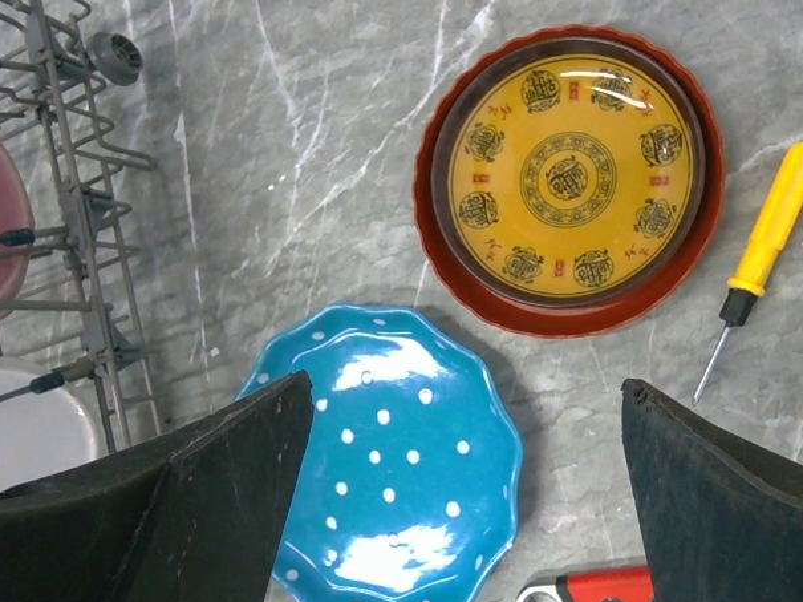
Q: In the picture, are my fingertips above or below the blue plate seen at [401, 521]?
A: above
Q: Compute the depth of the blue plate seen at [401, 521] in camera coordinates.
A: ~35.2 cm
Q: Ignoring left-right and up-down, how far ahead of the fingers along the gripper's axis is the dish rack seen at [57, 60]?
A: ~26.6 cm
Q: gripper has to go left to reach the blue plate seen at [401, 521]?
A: yes
